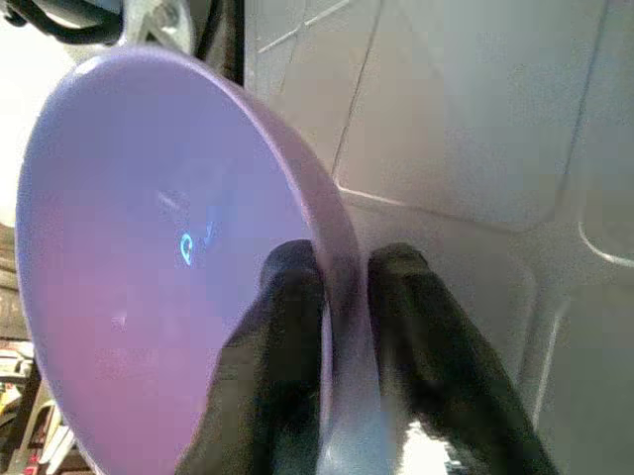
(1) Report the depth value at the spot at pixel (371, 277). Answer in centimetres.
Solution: 8.4 cm from the camera.
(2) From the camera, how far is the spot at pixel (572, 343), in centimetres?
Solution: About 7.8 cm.
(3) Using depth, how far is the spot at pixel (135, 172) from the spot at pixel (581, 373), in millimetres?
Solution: Somewhere around 160 mm.
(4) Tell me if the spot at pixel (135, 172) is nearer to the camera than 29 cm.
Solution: yep
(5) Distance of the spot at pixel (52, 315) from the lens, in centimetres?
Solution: Estimated at 17.1 cm.
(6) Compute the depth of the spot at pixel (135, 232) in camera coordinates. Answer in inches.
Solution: That's 6.9 in.
